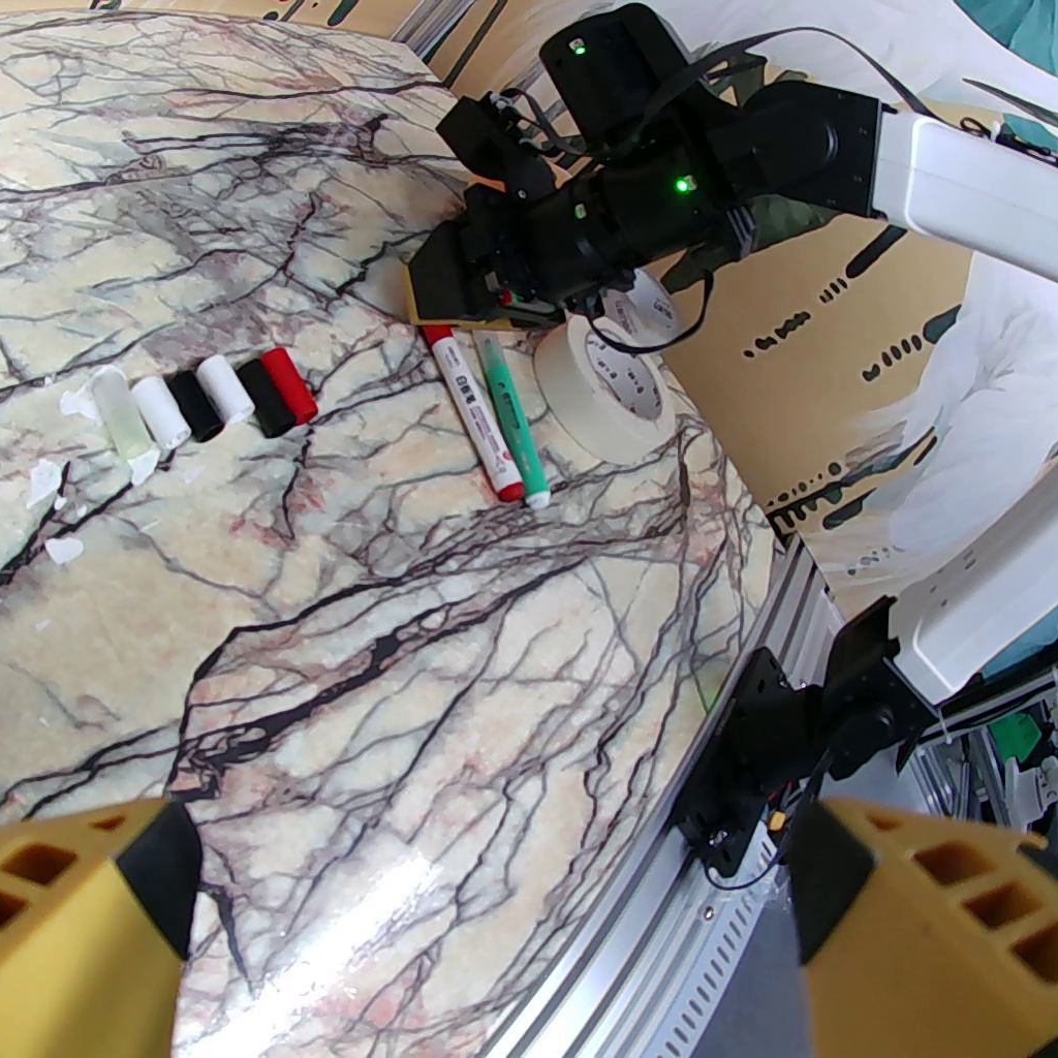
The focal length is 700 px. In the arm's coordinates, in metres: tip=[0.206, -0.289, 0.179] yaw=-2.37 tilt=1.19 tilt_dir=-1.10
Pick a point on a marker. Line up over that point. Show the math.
Marker: pixel (500, 383)
Where the gripper would land: (183, 864)
Error right in the image ~ 0.139 m
Error up in the image ~ 0.298 m
Image right, in the arm's axes = (cos(yaw), sin(yaw)) = (cos(-2.37), sin(-2.37)) = (-0.717, -0.697)
Image up, in the arm's axes = (-sin(yaw), cos(yaw)) = (0.697, -0.717)
Move = error right * image right + error up * image up = 0.139 * (-0.717, -0.697) + 0.298 * (0.697, -0.717) = (0.108, -0.311) m
Target = tip + move = (0.206, -0.289) + (0.108, -0.311) = (0.314, -0.600) m
Distance to move = sqrt(0.108**2 + (-0.311)**2) = 0.329 m
Already lined up (within 0.02 m)? 0.329 >= 0.02, so no
